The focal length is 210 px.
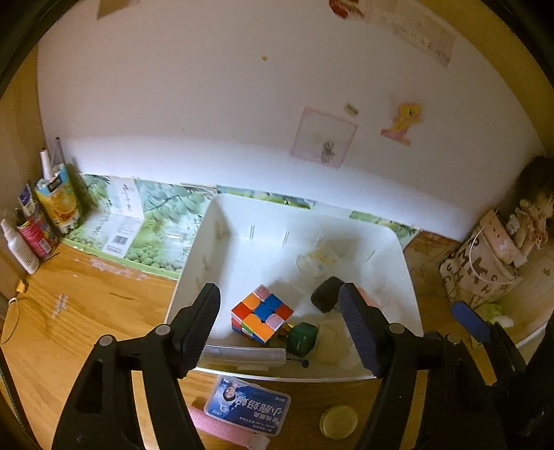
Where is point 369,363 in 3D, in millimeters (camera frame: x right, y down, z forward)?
(37, 54, 68)

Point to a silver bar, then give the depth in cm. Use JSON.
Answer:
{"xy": [242, 355], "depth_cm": 19.6}

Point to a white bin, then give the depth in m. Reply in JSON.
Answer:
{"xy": [405, 278], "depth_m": 0.276}

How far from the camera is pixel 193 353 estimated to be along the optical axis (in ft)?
0.236

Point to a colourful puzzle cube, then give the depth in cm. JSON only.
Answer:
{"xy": [261, 313], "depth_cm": 23.6}

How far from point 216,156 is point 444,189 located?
36.8 cm

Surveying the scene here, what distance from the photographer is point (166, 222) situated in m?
0.358

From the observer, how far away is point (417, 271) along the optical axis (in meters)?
0.403

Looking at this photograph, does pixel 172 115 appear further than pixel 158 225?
No

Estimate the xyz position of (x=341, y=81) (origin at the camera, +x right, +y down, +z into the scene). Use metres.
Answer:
(0.073, -0.170, 0.189)

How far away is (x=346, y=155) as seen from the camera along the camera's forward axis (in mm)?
260

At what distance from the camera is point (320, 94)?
0.204m

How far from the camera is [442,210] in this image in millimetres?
306

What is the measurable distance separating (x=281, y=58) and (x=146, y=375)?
27.2cm

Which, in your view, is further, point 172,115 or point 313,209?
point 313,209

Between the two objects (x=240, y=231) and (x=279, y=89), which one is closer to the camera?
(x=279, y=89)

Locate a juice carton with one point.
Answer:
(57,199)

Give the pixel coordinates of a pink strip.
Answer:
[222, 428]

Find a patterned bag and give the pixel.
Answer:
(485,263)

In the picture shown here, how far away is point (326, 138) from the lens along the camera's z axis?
0.245 meters

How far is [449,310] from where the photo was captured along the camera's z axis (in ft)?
1.129

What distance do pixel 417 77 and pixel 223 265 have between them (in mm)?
390

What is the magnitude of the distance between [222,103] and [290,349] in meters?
0.319
